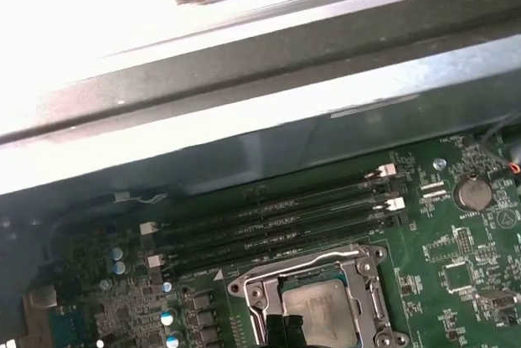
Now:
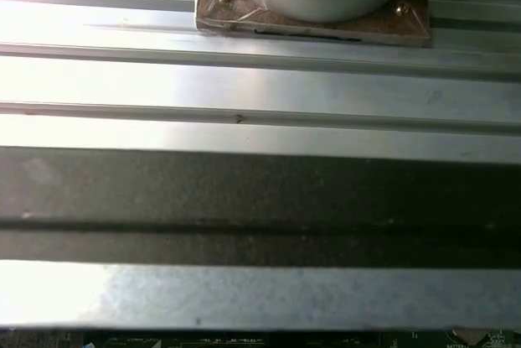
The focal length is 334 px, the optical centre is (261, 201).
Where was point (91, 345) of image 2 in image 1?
[168, 283]
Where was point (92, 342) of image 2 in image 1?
[168, 282]
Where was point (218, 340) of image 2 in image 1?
[266, 258]
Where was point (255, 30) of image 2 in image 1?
out of view
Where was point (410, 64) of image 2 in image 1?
out of view
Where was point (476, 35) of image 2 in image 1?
out of view
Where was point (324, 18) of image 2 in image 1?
out of view
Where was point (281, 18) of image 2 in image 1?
out of view
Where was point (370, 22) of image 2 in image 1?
out of view
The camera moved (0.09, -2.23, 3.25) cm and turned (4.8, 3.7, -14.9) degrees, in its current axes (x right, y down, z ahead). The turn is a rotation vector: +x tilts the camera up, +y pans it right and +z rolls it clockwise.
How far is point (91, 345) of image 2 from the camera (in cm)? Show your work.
In image 1: (168, 283)
Lens distortion: small
Without the rotation = (168, 283) rotated by (-4.8, -3.7, 14.9) degrees = (120, 284)
Parallax in y = 284 - 345 = -61 px
Pixels from centre = 284 - 201 = 83 px
Depth = (focal length * move down - pixels from centre * move ahead) / parallax = (334 * (-2.23) - 83 * 3.25) / (-61) = (-744.82 - 269.75) / (-61) = -1014.57 / (-61) = 16.6 cm
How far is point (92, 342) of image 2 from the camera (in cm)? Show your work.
In image 1: (168, 282)
Lens distortion: small
Without the rotation = (168, 282) rotated by (-4.8, -3.7, 14.9) degrees = (120, 283)
Parallax in y = 283 - 342 = -59 px
Pixels from centre = 283 - 201 = 82 px
Depth = (focal length * move down - pixels from centre * move ahead) / parallax = (334 * (-2.23) - 82 * 3.25) / (-59) = (-744.82 - 266.5) / (-59) = -1011.32 / (-59) = 17.1 cm
